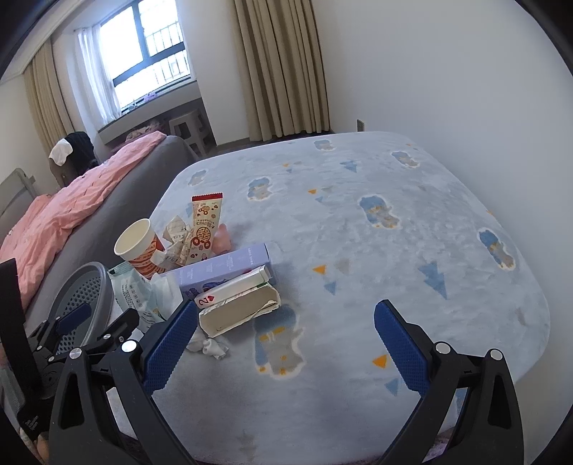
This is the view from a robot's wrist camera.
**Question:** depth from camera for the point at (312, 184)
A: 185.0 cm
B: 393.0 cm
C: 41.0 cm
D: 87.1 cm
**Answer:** C

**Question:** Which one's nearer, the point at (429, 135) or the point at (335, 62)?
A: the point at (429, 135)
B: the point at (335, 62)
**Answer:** A

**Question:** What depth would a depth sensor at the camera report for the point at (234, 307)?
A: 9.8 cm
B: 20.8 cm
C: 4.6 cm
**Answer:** B

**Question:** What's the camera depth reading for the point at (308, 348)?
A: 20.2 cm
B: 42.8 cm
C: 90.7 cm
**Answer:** A

